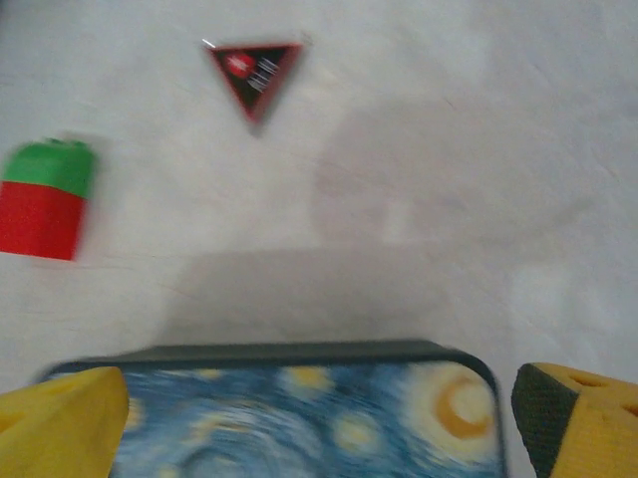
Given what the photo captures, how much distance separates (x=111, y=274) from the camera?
23.1 centimetres

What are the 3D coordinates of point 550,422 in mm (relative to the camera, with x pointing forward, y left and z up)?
(81, -49, -38)

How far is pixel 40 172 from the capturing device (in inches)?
8.33

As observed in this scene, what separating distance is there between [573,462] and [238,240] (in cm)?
18.4

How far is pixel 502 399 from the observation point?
202 mm

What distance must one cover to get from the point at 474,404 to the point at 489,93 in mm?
178

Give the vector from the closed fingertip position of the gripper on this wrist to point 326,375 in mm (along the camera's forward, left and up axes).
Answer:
(45, -3, -13)

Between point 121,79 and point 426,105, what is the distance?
19.3 centimetres

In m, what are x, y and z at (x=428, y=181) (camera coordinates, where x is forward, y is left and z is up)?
(0.222, -0.065, 0.033)

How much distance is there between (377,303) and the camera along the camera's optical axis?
8.45 inches

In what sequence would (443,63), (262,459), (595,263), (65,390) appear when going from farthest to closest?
(443,63), (595,263), (262,459), (65,390)

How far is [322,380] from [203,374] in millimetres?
43

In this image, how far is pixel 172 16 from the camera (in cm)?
25.5

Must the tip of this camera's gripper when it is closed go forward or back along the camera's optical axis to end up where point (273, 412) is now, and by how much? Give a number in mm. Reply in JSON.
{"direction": "forward", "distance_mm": 45}

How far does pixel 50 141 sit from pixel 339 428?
0.755 ft

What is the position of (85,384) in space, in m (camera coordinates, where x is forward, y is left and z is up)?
(0.080, 0.047, -0.030)

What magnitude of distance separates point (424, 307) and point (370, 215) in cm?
5.8

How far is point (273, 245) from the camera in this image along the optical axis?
225 mm

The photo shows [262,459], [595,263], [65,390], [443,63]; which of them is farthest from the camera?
[443,63]

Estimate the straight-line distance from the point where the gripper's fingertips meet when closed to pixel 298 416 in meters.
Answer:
0.05

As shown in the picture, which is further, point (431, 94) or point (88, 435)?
point (431, 94)

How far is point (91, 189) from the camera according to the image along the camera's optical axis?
24.0 cm

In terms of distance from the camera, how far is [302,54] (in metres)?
0.24

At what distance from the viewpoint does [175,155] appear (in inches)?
9.40

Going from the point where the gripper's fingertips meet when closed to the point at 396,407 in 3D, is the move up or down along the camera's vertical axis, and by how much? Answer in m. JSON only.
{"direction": "down", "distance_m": 0.022}

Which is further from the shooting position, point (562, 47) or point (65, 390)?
point (562, 47)

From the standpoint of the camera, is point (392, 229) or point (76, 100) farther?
point (76, 100)
